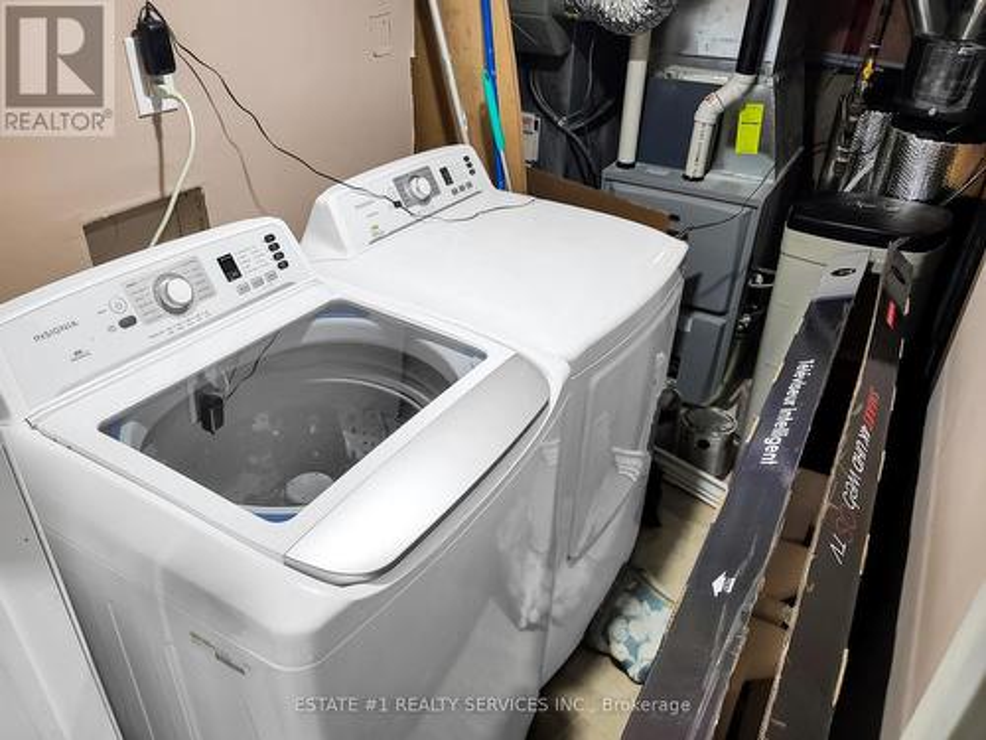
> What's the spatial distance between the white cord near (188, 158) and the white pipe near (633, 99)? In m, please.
roughly 1.43m
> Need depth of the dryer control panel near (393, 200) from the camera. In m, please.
roughly 2.14m
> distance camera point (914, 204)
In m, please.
roughly 2.80m
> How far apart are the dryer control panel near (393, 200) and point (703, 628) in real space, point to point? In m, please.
roughly 1.22m
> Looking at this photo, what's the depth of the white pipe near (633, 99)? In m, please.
roughly 2.89m
